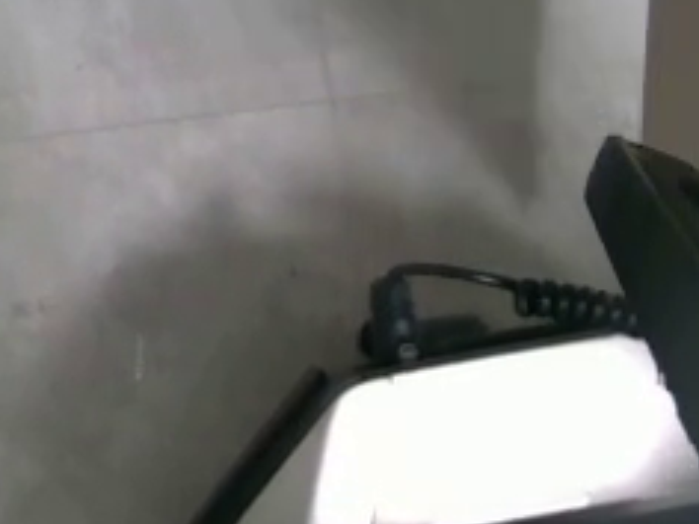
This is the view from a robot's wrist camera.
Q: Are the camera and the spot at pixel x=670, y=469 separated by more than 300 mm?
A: Yep.
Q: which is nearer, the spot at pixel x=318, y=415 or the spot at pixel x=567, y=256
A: The spot at pixel x=318, y=415.
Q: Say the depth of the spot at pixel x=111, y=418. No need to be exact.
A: Approx. 729 mm.
